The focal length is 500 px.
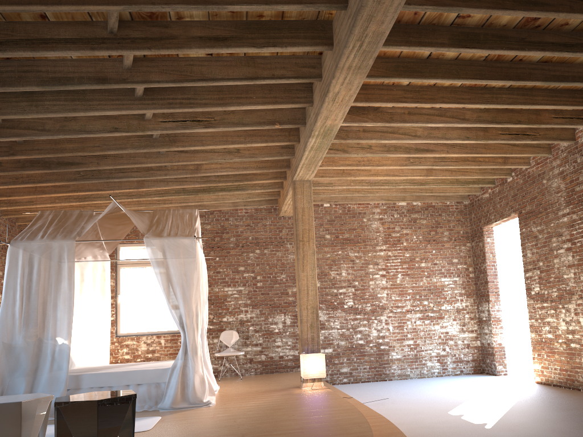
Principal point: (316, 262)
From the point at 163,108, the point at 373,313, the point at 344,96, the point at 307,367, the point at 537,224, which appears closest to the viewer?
the point at 344,96

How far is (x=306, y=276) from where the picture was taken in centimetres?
752

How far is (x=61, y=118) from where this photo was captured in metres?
5.74

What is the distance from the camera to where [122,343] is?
372 inches

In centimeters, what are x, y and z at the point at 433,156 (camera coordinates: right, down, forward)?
(194, -175, 835)

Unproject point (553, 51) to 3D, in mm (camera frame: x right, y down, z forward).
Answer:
(2276, -2033, 4850)

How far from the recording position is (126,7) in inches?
143

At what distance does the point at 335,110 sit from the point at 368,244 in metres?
5.45

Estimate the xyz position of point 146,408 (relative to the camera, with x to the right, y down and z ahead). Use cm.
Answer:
(-202, 174, 598)

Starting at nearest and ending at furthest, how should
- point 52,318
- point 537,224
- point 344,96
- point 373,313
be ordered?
point 344,96, point 52,318, point 537,224, point 373,313

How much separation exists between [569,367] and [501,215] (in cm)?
312

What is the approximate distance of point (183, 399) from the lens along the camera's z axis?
6044 millimetres

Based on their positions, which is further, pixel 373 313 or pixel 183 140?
pixel 373 313

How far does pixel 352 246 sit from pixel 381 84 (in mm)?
4936

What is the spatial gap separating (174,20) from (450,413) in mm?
5380

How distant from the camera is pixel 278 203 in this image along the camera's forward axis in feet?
33.1

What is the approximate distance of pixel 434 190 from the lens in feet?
33.4

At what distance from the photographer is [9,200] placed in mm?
8307

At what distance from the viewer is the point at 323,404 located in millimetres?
5721

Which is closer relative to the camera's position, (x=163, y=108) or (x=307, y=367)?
(x=163, y=108)

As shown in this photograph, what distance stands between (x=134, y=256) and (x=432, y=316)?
6.16 metres

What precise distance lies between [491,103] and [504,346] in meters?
5.67
